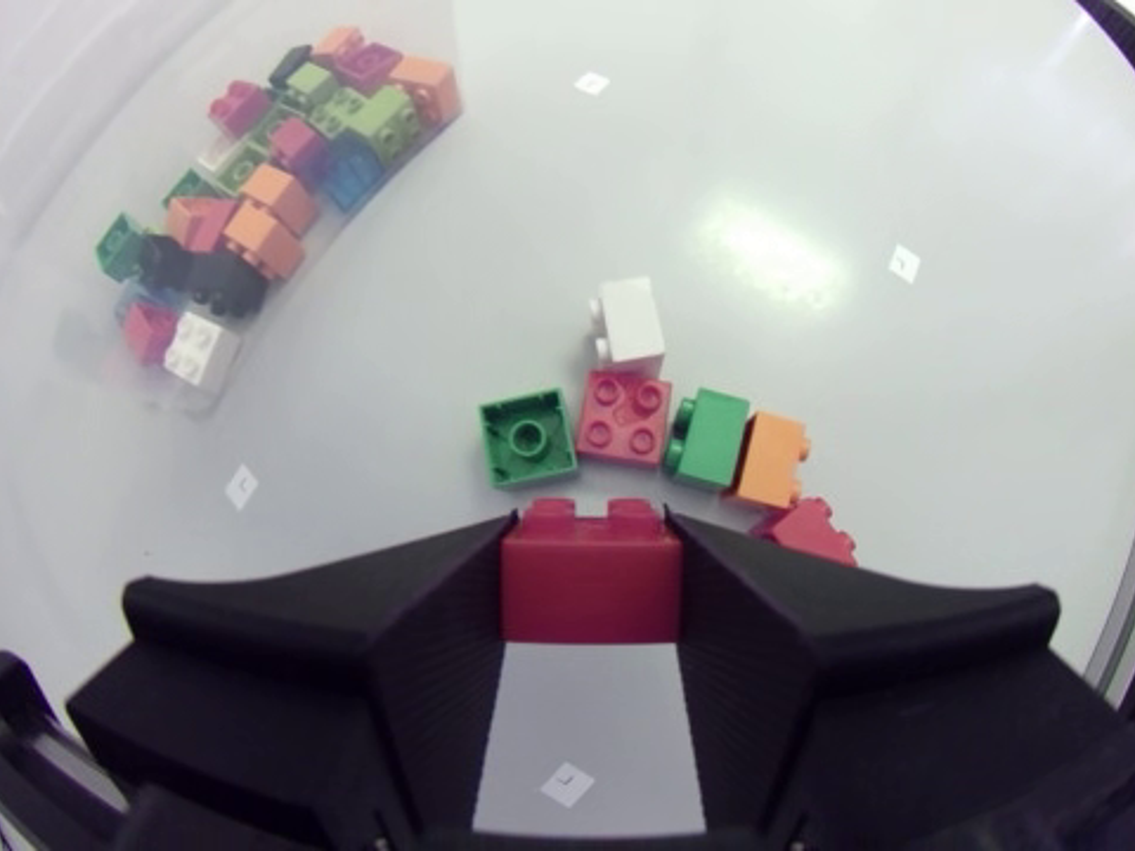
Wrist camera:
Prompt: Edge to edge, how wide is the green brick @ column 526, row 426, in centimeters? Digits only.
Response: 3

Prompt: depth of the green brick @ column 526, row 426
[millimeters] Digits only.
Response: 197

